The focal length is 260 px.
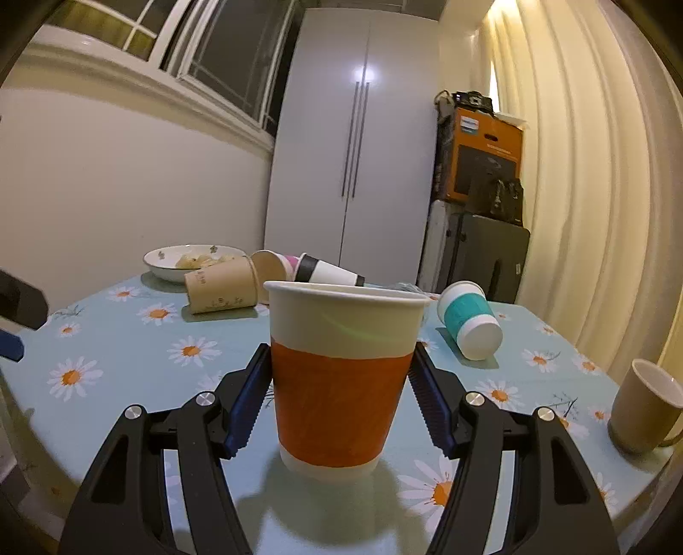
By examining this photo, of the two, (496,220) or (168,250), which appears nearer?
(168,250)

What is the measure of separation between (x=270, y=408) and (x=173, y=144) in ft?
3.00

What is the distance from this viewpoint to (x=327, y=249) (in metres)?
1.66

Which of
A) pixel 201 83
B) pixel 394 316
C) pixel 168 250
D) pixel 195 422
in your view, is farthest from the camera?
pixel 201 83

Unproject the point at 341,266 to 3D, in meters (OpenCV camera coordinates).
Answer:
(0.022, -0.109, 1.678)

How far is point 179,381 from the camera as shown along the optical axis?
0.584ft

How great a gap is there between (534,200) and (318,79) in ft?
4.91

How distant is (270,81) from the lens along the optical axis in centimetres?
122.8

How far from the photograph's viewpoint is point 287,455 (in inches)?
4.13

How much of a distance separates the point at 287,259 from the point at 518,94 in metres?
1.76

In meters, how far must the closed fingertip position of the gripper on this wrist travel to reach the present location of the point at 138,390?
0.17

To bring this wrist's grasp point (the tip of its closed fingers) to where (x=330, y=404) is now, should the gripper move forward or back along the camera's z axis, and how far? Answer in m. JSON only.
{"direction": "back", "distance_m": 0.039}

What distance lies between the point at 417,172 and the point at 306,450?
1.64m

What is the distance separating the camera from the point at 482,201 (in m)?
1.05

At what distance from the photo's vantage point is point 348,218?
159.4 cm

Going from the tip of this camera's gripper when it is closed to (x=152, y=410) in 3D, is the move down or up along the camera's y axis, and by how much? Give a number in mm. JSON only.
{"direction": "down", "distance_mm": 57}

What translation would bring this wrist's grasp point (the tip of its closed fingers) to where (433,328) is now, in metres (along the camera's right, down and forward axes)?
(0.135, 0.028, 0.226)

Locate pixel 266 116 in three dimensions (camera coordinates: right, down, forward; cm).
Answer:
(-44.4, -102.4, 133.1)

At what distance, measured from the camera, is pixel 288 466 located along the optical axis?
10.6 cm

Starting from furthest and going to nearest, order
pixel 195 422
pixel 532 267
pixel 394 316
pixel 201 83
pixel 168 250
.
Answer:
1. pixel 532 267
2. pixel 201 83
3. pixel 168 250
4. pixel 394 316
5. pixel 195 422

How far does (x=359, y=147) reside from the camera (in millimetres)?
1461

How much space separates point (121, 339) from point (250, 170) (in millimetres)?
1341

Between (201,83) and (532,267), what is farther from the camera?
(532,267)

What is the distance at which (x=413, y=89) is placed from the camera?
1306 millimetres

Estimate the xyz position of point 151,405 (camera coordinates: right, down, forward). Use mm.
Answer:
(-139, 91, 142)

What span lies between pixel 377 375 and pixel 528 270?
4.302 ft

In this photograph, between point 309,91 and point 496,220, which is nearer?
point 496,220
